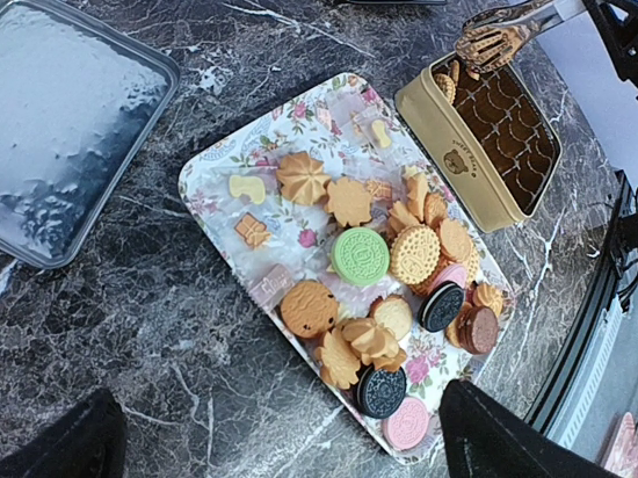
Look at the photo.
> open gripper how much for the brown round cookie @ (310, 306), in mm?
38 millimetres.
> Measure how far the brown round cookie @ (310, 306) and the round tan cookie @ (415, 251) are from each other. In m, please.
0.093 metres.
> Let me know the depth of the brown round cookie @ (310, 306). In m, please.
0.269 metres.
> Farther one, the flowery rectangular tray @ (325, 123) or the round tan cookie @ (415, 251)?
The flowery rectangular tray.
